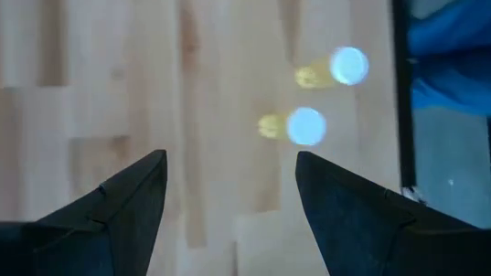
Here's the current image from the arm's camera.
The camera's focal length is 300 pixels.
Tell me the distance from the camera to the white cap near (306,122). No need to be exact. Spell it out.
Eight inches

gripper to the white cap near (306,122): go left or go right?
Right

